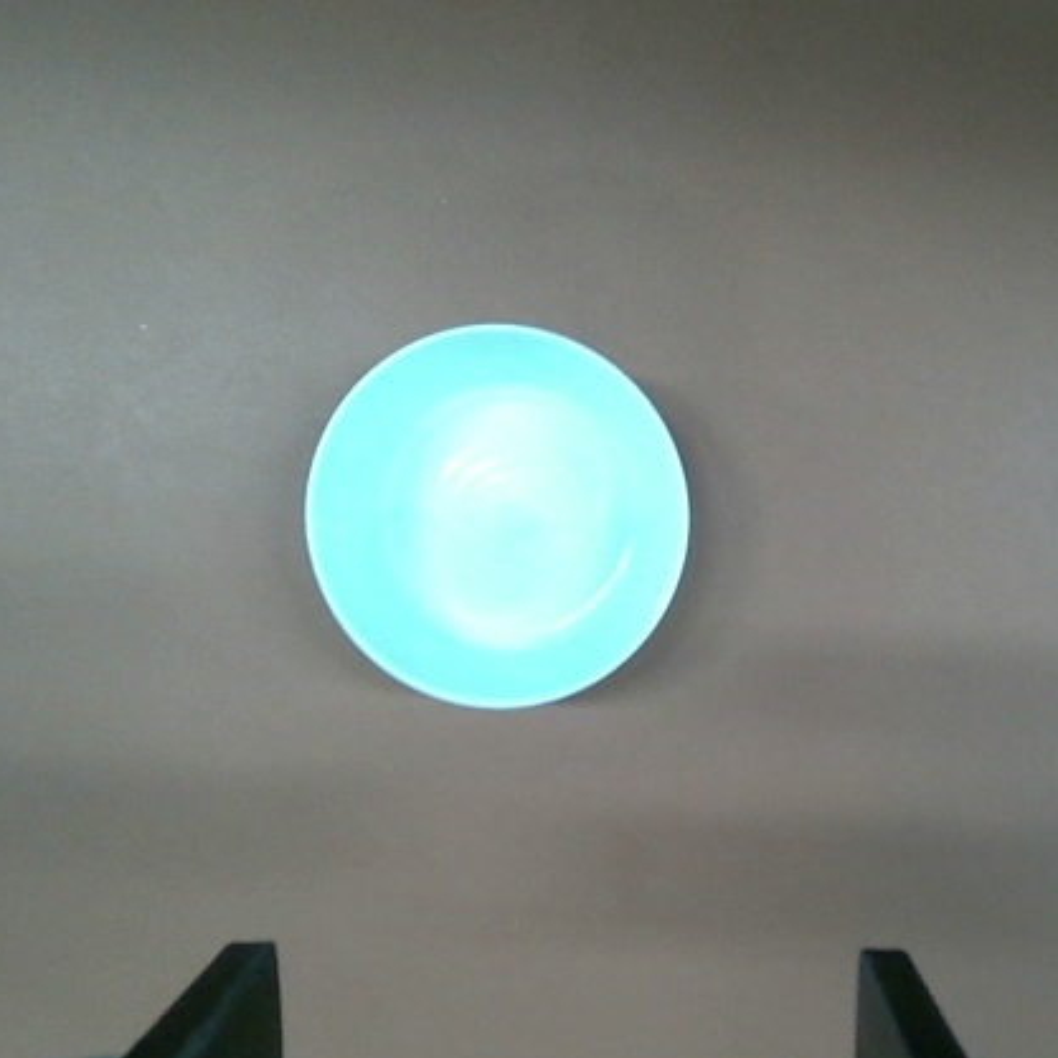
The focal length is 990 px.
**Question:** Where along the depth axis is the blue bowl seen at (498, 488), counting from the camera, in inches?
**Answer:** 13.4in.

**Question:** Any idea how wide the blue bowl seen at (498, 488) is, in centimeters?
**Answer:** 11.9cm.

